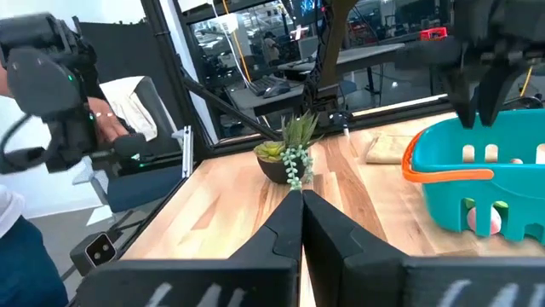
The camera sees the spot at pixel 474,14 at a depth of 11.3 inches.
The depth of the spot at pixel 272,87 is 48.6 inches.
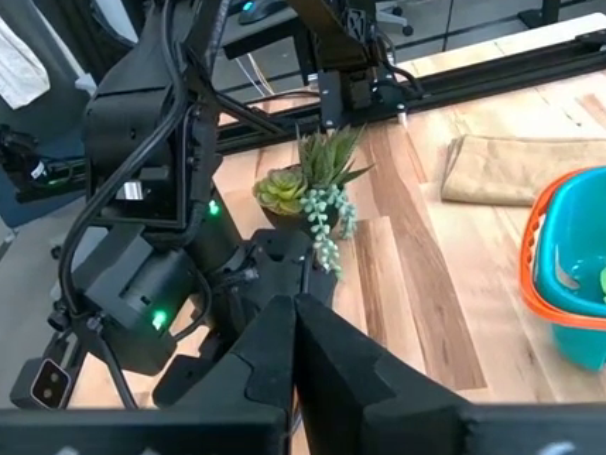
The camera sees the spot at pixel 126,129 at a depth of 9.3 inches.
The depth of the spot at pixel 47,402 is 16.8 inches.
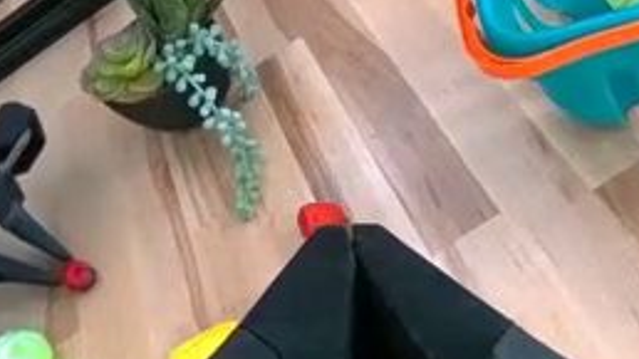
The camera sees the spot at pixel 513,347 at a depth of 2.9 inches.
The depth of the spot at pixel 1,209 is 21.1 inches.
